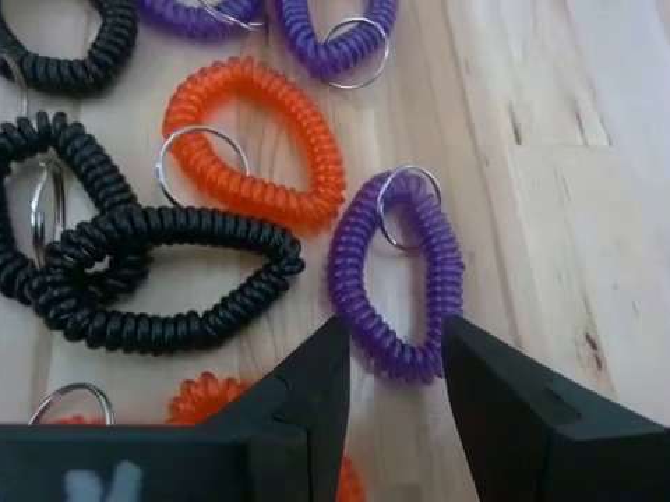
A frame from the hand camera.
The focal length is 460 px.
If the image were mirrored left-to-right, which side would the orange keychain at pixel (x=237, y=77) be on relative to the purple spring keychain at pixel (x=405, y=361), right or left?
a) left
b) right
b
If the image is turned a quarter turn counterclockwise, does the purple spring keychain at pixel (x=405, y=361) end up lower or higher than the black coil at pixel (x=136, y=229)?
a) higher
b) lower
a
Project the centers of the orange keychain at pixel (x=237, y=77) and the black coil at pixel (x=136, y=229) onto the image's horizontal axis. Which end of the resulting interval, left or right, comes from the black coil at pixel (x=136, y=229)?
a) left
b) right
a
